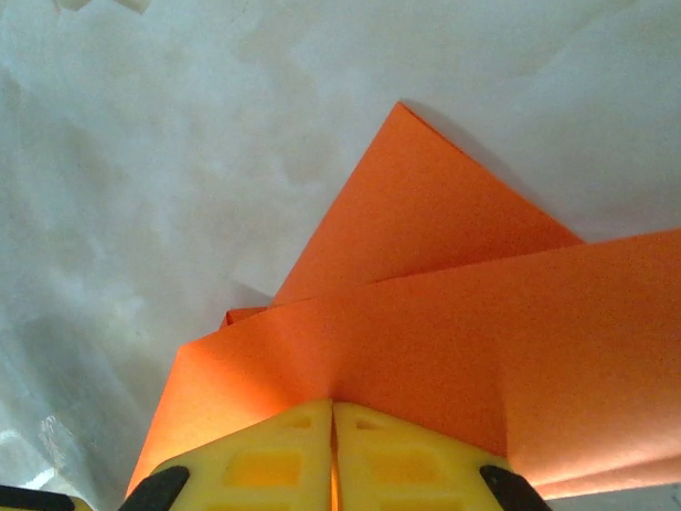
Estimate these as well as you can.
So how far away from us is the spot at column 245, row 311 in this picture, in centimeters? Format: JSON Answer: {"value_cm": 10.0}
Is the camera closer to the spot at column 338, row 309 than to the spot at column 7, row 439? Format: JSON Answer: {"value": true}
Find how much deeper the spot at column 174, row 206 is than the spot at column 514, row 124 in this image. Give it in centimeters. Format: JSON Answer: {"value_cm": 4.3}
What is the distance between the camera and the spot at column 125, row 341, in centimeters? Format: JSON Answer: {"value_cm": 13.1}
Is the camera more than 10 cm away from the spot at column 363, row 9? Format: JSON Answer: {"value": false}
